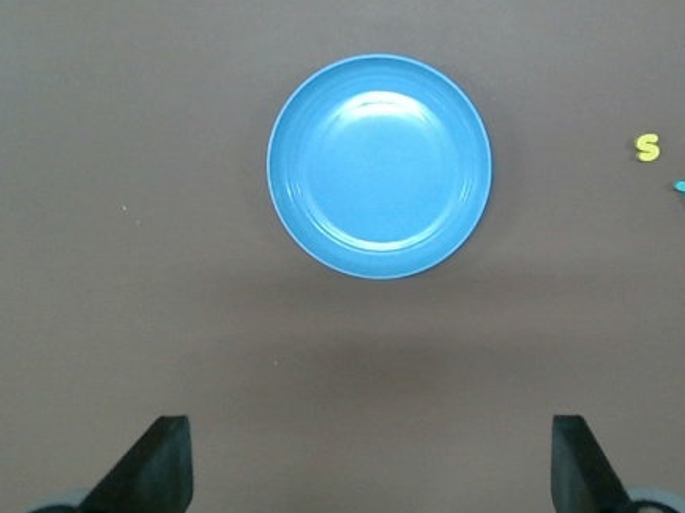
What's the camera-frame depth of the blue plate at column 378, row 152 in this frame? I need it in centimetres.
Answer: 55.5 centimetres
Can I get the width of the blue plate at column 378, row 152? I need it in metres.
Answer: 0.195 metres
